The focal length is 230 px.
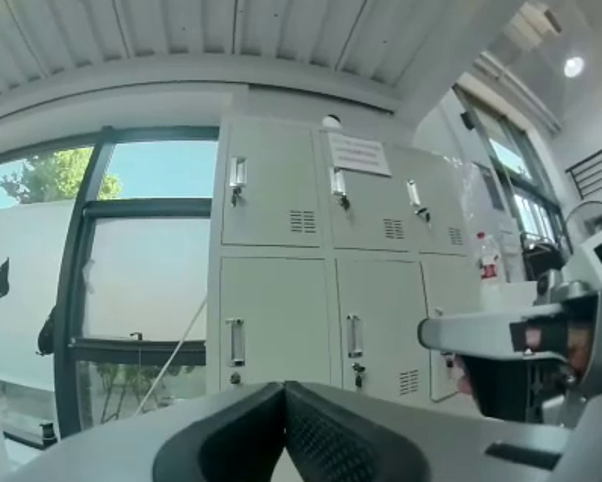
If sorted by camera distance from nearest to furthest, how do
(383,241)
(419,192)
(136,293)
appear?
(383,241)
(419,192)
(136,293)

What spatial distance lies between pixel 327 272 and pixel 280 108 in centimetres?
124.8

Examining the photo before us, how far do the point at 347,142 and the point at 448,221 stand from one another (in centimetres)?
46.0

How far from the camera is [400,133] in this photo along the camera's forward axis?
63.84 inches

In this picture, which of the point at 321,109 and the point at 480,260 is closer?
the point at 480,260

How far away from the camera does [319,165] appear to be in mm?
696

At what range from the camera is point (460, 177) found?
102.3 centimetres

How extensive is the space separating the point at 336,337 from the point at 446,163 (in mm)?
883

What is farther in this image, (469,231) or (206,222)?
(206,222)

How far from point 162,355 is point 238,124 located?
108.7 cm

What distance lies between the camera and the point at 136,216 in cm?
118.5

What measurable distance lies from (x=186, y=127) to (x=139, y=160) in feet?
1.336

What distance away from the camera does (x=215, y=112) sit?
4.660 feet

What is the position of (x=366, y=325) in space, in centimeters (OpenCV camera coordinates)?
(17.3, 21.5, 55.3)

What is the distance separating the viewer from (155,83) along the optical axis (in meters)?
1.201

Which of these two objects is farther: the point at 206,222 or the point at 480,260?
the point at 206,222

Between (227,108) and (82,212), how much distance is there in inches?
44.28

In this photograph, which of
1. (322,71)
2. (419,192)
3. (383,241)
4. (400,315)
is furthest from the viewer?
(322,71)

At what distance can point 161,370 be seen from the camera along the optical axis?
2.948 feet

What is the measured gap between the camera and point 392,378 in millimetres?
519

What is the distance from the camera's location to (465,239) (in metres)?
0.777

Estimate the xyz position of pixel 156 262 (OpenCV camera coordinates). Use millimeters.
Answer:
(-801, 99, 1126)

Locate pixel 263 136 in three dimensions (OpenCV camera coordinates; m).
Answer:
(-0.110, -0.325, 0.683)
